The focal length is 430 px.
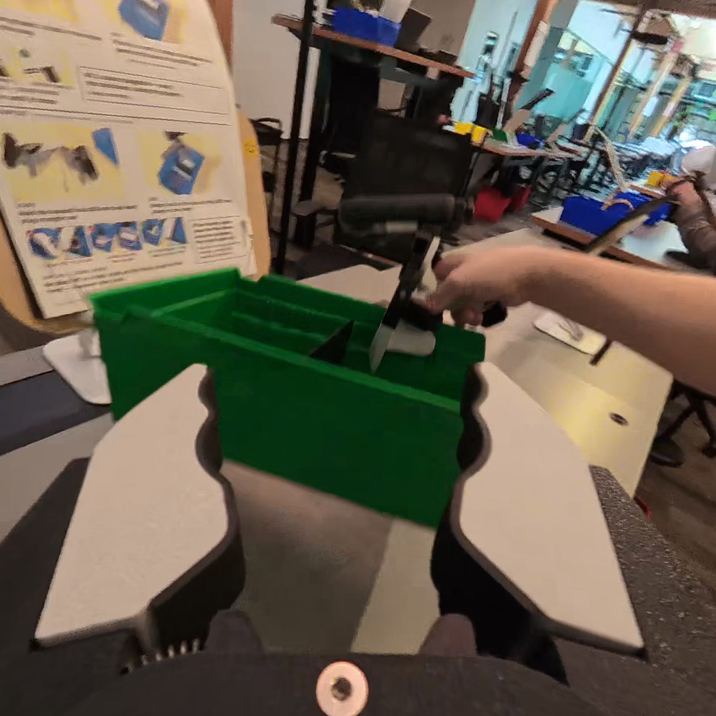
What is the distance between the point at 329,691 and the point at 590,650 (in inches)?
1.41

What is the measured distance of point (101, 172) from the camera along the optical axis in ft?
1.507

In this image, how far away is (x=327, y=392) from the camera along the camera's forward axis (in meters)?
0.262

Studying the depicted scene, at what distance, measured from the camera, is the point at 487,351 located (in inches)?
37.06

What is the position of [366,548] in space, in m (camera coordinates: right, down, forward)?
(0.010, 0.216, 0.461)

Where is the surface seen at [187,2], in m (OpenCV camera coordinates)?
(-0.200, -0.410, 0.528)

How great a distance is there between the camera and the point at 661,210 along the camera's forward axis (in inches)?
96.92

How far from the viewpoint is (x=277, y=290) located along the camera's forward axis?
47.4cm

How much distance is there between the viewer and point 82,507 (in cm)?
7.3

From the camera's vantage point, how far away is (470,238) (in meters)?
4.345

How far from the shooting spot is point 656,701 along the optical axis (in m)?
0.050

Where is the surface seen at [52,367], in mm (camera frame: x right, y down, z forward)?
(-423, 16, 577)

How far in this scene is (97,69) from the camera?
446 millimetres
